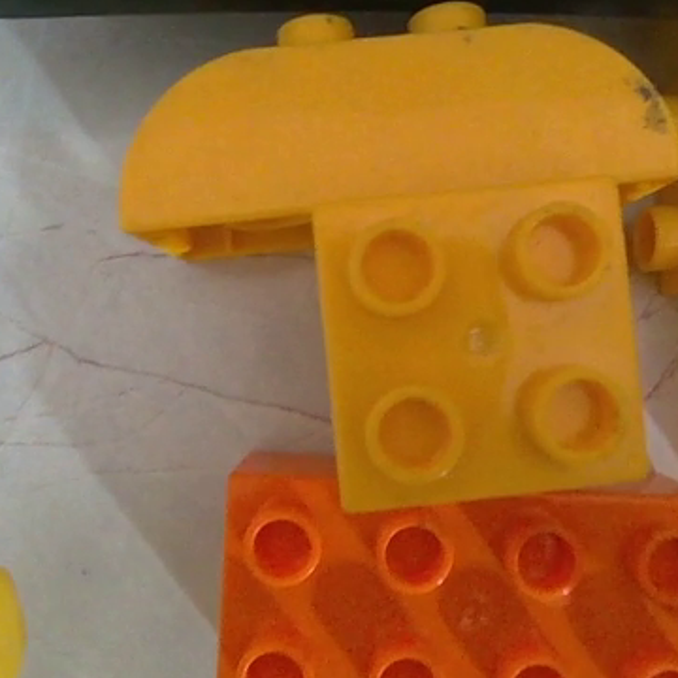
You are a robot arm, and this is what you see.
(1) Relative to the TCP, is the orange brick seen at (469, 599) off to the right? (Y/N)
Solution: Y
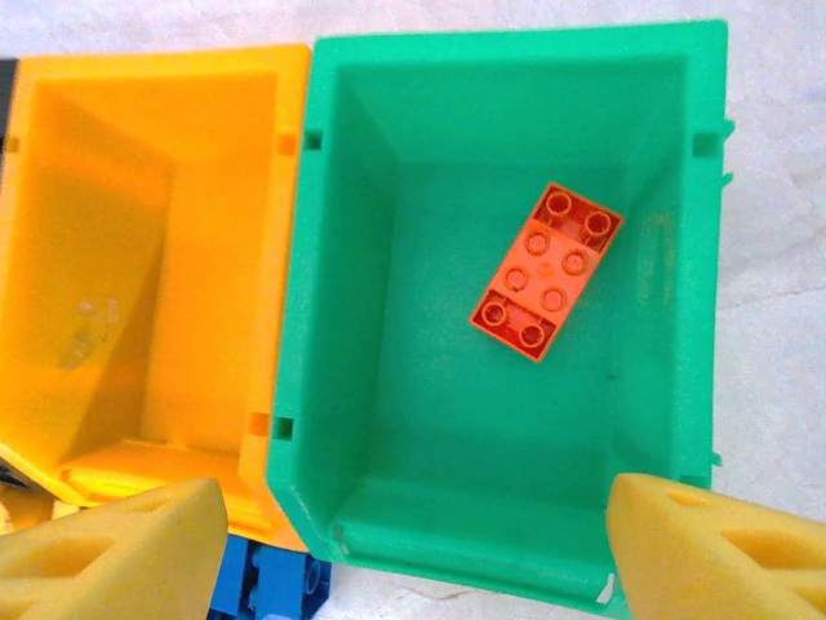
(2) Relative to the TCP, is the blue brick seen at (278, 583) off to the right? (Y/N)
Solution: N
